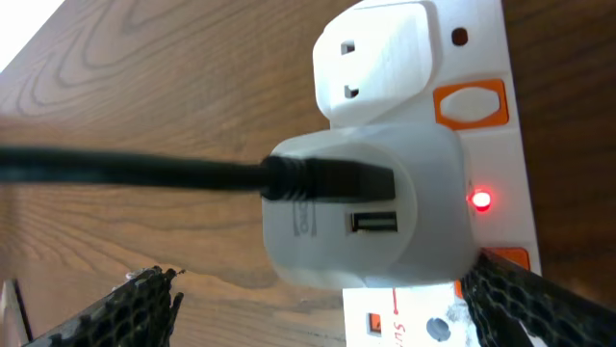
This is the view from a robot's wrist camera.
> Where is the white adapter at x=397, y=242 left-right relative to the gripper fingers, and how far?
Right: 24 millimetres
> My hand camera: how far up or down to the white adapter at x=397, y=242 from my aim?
Up: 22 millimetres
